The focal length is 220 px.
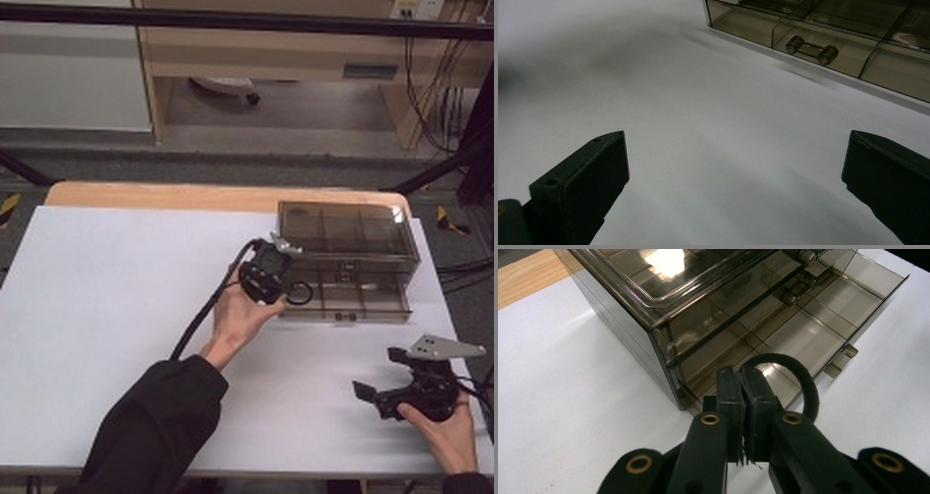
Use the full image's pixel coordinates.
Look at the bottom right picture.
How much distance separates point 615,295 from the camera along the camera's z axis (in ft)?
0.290

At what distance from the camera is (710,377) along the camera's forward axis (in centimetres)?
18.6

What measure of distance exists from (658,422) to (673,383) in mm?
57

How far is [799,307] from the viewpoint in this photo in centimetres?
22.1

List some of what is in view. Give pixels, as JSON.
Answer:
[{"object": "black ring", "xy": [795, 383]}]

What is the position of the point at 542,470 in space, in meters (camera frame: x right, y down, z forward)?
(-0.120, 0.069, 0.153)

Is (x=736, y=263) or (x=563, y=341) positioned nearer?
(x=736, y=263)

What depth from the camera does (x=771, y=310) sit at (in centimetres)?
16.8

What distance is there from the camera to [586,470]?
0.154 meters

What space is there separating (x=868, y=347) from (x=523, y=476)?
0.296 meters

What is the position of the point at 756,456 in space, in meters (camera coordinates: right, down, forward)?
(0.015, 0.031, 0.081)

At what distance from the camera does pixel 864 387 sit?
0.186 m

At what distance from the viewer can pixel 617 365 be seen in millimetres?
191

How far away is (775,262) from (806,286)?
5.4cm

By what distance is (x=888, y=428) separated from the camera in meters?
0.171

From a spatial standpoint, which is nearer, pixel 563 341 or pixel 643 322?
pixel 643 322

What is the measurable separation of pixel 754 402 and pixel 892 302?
0.800ft

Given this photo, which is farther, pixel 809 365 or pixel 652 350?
pixel 809 365
